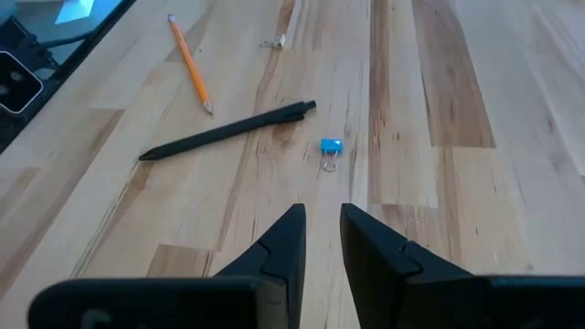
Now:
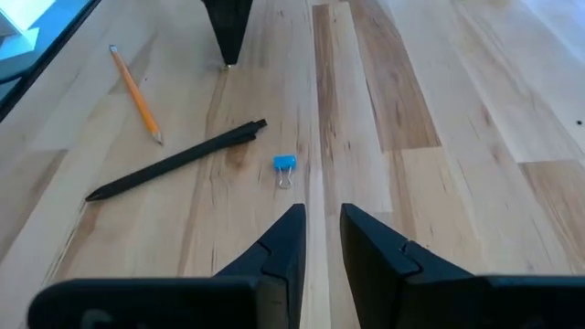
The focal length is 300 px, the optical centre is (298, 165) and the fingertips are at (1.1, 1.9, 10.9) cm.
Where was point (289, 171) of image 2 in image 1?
[335, 154]
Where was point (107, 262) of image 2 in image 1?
[155, 219]
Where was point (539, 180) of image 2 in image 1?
out of view
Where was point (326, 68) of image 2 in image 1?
[381, 57]
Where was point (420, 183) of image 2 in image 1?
[470, 182]
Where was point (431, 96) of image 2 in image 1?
[490, 96]
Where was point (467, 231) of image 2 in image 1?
[515, 236]
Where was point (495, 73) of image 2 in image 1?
[567, 79]
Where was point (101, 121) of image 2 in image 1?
[157, 86]
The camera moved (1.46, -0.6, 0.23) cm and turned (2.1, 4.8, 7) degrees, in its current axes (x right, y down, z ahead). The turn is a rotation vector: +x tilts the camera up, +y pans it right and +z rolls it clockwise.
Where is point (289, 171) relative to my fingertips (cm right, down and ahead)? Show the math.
Same point in image 1: (335, 154)
Lens distortion: small
Corrected for the turn = (335, 154) rotated by (-2.1, -4.8, -7) degrees = (309, 162)
Parallax in x = 309 - 289 = 20 px
Pixels from centre = 309 - 298 = 11 px
Depth = (focal length * move right - pixels from centre * move ahead) / parallax = (300 * 1.46 - 11 * 0.23) / 20 = (438 - 2.53) / 20 = 435.47 / 20 = 21.8 cm
Right of the camera = (x - centre x) * depth / focal length = (289 - 298) * 21.8 / 300 = -0.7 cm
Down from the camera = (y - centre y) * depth / focal length = (171 - 165) * 21.8 / 300 = 0.4 cm
Offset = (right, down, depth) - fingertips = (-0.7, 0.4, 21.8) - (1.1, 1.9, 10.9) = (-1.8, -1.5, 10.9) cm
Would the fingertips close on that exact spot? no
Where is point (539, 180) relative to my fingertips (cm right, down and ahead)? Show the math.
Same point in image 1: out of view, so can't triangulate
Depth by eye ≈ 19.1 cm
Right of the camera ≈ 15.6 cm
Down from the camera ≈ 1.0 cm
Offset = (right, down, depth) - fingertips = (15.6, 1.0, 19.1) - (1.1, 1.9, 10.9) = (14.5, -0.9, 8.2) cm
Would the fingertips close on that exact spot? no
